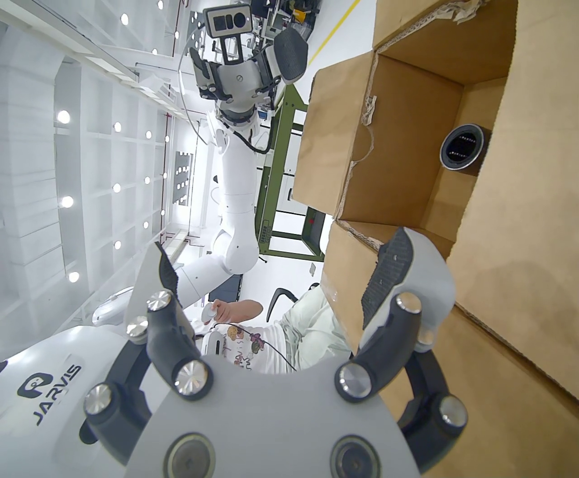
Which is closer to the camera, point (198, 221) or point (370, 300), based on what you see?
point (370, 300)

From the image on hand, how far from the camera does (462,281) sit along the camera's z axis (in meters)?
0.14

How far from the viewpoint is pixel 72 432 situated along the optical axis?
18.8 centimetres

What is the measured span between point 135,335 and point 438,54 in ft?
1.21

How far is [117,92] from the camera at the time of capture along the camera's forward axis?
4.80m

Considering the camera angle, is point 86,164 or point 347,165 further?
point 86,164

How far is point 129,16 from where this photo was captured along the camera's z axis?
4248mm

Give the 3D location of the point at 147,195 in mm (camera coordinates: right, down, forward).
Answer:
(-3981, -1006, 6227)

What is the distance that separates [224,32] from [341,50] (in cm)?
229.6

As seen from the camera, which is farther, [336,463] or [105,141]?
[105,141]

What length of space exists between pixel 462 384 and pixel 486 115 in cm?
31.9

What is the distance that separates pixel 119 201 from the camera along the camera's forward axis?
17.183 feet

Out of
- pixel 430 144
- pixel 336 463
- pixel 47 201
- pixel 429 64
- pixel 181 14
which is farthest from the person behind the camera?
pixel 181 14

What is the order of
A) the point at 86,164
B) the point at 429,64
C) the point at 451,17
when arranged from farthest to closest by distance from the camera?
the point at 86,164
the point at 429,64
the point at 451,17

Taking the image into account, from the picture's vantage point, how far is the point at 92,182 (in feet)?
14.50

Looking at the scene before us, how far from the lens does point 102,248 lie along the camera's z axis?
192.64 inches

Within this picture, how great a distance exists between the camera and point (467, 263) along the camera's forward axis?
0.456ft

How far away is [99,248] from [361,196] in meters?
6.25

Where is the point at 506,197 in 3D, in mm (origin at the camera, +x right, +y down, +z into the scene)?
(133, -19, 118)

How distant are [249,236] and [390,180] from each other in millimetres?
326

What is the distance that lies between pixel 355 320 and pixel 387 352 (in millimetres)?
205

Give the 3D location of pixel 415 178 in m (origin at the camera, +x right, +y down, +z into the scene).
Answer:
(0.207, -0.080, 0.328)

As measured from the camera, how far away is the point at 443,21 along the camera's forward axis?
174mm
